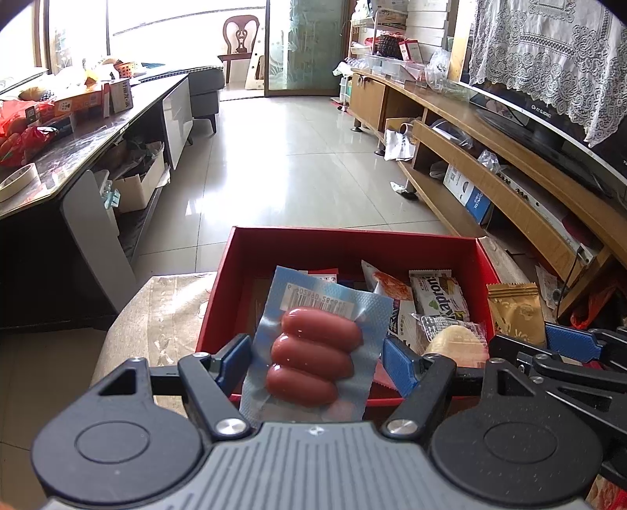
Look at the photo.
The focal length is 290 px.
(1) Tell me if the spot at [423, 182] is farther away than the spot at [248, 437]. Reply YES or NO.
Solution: YES
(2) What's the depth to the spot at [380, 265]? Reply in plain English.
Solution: It's 32.7 centimetres away.
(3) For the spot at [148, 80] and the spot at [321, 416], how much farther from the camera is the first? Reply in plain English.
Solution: Around 92.4 centimetres, I think.
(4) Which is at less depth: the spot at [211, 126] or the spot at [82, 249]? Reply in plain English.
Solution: The spot at [82, 249] is closer to the camera.
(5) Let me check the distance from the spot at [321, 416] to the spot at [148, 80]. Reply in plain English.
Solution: It comes to 164.1 centimetres.
